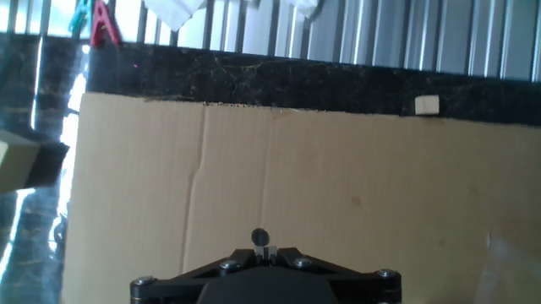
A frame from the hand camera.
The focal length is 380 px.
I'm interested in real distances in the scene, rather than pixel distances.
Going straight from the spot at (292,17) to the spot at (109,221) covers 330 mm.
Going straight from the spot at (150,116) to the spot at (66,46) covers 134 mm.
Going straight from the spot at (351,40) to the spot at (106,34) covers 298 mm.
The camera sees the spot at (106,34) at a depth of 465 mm.
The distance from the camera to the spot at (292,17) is 468 mm.
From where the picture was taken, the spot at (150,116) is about 458 mm away.
